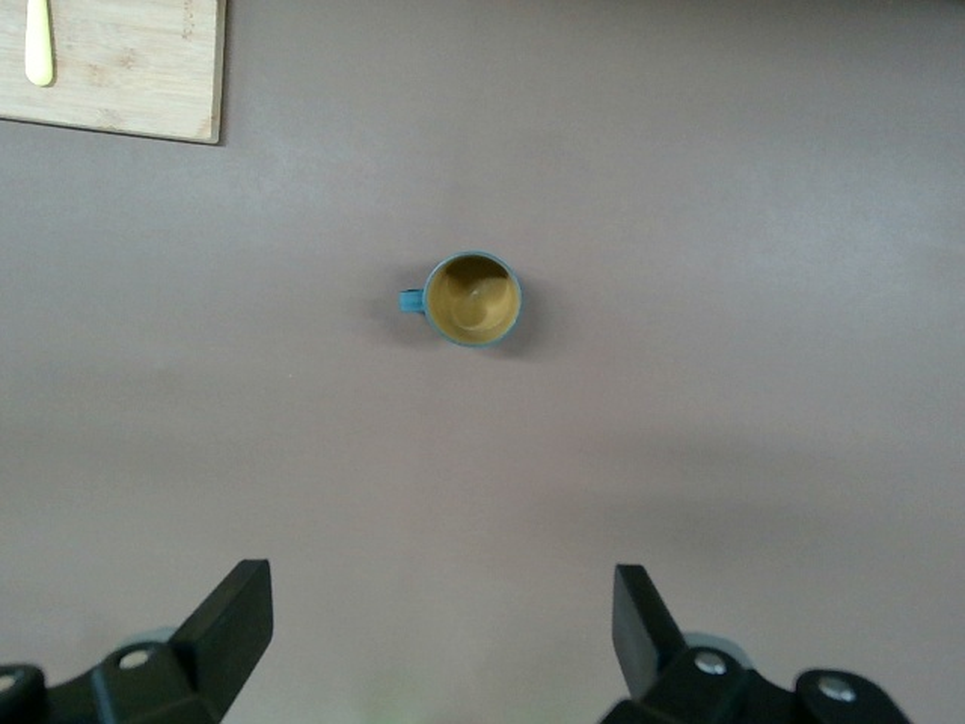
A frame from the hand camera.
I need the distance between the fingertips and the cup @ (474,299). 44.0 centimeters.
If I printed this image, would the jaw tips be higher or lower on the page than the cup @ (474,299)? Lower.
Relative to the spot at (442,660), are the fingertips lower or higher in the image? Higher.
